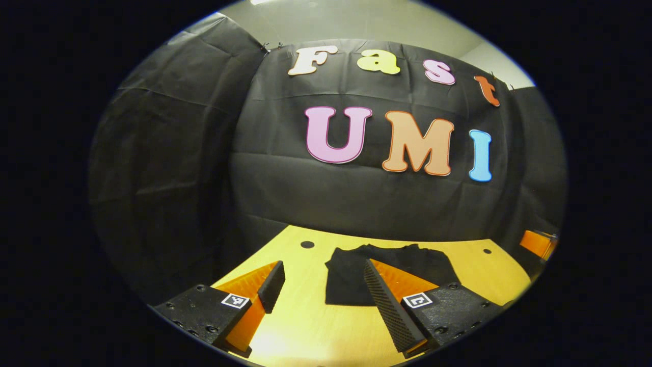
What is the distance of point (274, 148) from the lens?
2.442 ft

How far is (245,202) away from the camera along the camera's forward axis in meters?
0.79

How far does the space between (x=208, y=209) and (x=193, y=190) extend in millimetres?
147

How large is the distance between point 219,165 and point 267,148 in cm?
28.8

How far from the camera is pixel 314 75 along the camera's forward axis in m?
0.69

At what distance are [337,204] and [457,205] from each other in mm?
611

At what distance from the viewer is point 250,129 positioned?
77.0 cm

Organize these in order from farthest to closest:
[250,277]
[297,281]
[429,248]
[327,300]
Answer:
[429,248] > [297,281] > [327,300] > [250,277]

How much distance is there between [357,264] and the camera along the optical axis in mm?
414

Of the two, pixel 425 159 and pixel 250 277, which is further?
pixel 425 159

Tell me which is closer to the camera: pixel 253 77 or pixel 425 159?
pixel 425 159

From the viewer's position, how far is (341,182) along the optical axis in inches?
27.26

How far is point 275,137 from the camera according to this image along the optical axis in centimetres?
74.2

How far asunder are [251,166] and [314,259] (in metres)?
0.60

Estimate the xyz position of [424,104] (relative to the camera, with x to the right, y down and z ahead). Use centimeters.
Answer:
(47.2, -44.0, 57.2)

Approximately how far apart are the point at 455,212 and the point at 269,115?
1114mm

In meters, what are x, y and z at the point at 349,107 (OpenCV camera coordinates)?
(0.110, -0.407, 0.659)

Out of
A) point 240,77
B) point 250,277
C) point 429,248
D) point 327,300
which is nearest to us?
point 250,277

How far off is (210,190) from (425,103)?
1159 millimetres

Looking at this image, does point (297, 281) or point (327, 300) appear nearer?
point (327, 300)

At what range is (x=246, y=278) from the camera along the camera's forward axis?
0.297 ft

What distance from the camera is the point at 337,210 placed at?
2.329 feet

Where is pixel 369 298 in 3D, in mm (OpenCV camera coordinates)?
(98, 292, 271)
